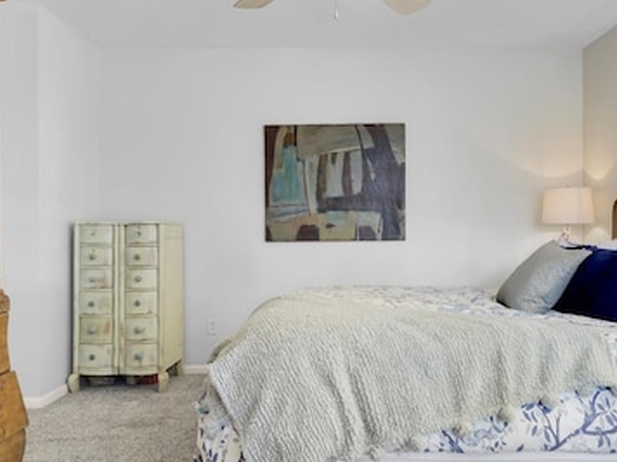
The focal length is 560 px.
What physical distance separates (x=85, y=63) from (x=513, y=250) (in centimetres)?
345

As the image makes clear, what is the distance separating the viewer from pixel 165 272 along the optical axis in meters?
3.93

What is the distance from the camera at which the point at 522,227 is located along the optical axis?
165 inches

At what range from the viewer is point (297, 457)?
1.67 m

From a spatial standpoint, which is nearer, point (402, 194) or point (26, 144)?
point (26, 144)

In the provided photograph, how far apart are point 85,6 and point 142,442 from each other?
2.59m

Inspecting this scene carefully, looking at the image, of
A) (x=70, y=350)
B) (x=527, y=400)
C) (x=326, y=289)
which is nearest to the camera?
(x=527, y=400)

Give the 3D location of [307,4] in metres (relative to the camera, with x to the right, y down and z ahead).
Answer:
(0.00, -1.38, 3.42)

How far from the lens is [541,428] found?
5.56ft

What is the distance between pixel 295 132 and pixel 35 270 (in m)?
1.99

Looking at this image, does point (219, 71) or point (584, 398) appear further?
point (219, 71)

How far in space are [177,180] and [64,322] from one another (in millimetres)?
1272

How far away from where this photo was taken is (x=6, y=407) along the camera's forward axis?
2020 millimetres

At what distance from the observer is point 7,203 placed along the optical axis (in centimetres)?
360

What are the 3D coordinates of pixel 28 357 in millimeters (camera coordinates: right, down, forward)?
(-1705, 777, 3590)

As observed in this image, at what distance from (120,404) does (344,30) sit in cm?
285

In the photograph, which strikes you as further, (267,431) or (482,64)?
(482,64)

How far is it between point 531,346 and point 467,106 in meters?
2.91

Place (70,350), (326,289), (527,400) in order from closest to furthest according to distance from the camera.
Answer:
(527,400), (326,289), (70,350)

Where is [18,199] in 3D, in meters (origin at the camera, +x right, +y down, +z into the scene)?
(-1.77, -0.19, 3.60)

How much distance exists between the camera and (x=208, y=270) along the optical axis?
4345 millimetres

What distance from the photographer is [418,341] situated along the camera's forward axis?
176cm

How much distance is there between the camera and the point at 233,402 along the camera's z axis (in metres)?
1.76
